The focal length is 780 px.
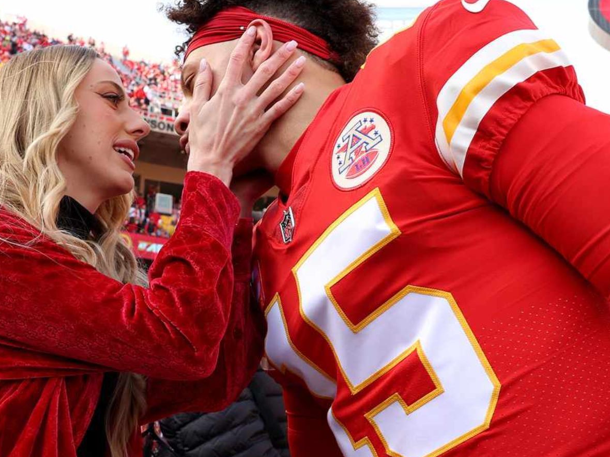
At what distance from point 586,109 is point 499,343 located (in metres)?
0.36

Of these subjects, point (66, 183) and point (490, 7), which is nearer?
point (490, 7)

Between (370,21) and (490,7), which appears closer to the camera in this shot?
(490,7)

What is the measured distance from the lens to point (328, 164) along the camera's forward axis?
1466 mm

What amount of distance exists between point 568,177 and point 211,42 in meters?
1.11

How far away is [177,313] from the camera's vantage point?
1.56 metres

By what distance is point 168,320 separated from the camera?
5.08ft

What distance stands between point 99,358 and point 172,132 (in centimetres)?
2424

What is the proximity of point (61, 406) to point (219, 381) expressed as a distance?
0.41 metres

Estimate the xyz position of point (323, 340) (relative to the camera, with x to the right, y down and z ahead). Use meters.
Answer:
(0.03, 0.20, 1.42)

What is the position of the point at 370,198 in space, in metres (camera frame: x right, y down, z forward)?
(0.11, -0.05, 1.31)

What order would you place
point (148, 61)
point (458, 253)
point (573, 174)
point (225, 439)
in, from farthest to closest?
point (148, 61), point (225, 439), point (458, 253), point (573, 174)

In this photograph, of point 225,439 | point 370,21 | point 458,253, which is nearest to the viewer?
point 458,253

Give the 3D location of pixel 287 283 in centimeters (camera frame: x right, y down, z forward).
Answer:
(-3, 11, 152)

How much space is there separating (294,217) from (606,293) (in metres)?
0.66

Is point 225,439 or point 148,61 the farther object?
point 148,61

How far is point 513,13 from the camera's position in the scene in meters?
1.24

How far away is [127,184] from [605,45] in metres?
27.6

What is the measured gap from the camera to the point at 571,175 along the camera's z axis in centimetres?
104

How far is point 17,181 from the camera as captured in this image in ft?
6.13

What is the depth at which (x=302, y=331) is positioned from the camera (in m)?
1.46

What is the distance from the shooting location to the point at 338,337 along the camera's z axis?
1370mm

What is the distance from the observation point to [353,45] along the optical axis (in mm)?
1931
